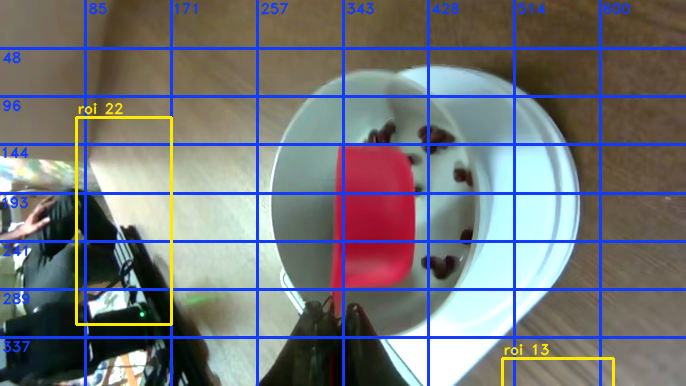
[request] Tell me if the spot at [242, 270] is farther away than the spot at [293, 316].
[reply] Yes
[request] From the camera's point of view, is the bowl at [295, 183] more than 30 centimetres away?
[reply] No
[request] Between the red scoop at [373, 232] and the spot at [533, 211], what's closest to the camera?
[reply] The red scoop at [373, 232]
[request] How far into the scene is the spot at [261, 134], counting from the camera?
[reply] 35.4 centimetres
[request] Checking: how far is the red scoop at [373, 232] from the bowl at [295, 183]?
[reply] 10.0 centimetres
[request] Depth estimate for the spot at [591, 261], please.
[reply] 16.8 centimetres
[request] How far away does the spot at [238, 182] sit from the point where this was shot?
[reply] 38.2 centimetres
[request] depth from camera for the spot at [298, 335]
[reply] 7.2 centimetres
